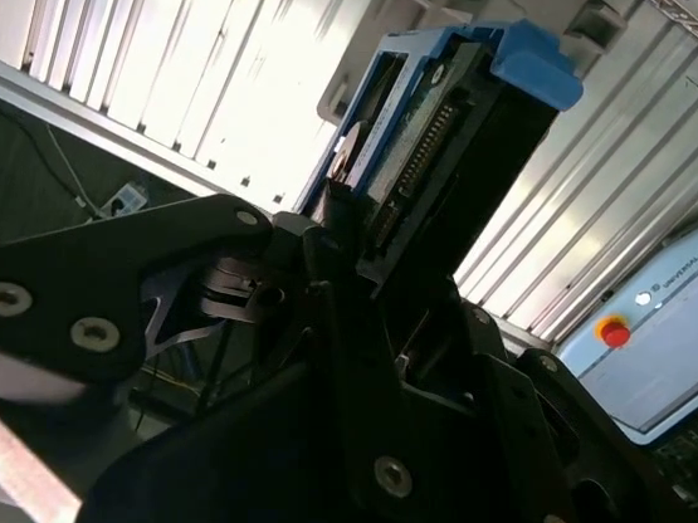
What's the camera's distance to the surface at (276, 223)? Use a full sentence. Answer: The z-distance from the camera to the surface at (276, 223) is 4.7 in.
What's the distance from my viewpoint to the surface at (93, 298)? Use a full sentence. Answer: The z-distance from the camera to the surface at (93, 298) is 2.9 in.
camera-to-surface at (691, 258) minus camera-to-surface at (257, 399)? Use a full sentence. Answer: The depth of the surface at (691, 258) minus the depth of the surface at (257, 399) comes out to 18.4 in.
